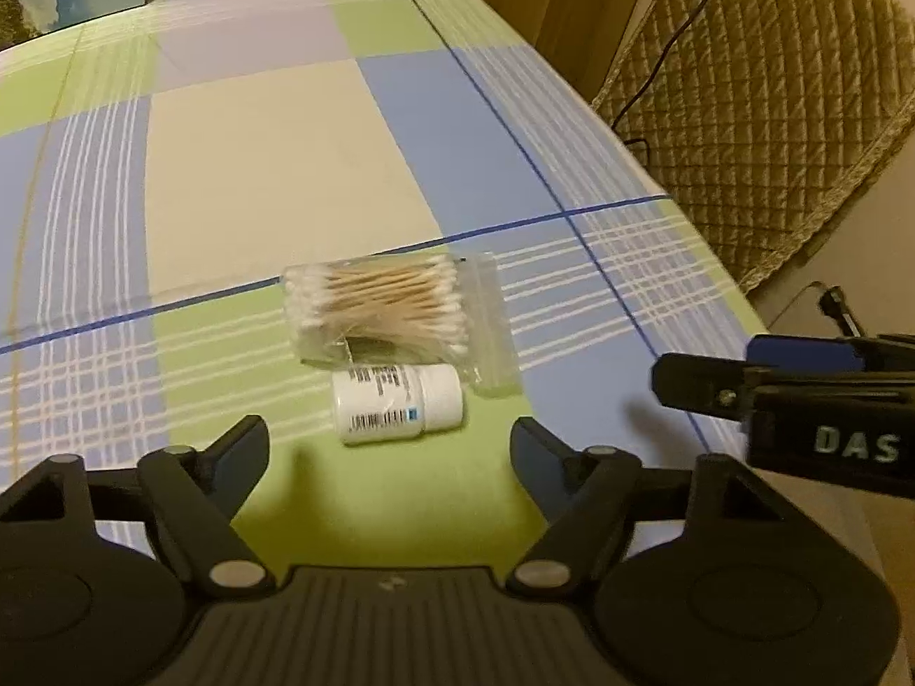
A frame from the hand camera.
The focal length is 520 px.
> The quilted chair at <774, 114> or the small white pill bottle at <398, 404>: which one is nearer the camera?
Closer: the small white pill bottle
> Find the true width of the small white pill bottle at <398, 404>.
The small white pill bottle at <398, 404>: about 2.8 cm.
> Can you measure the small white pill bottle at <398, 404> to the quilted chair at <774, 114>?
They're about 65.0 cm apart.
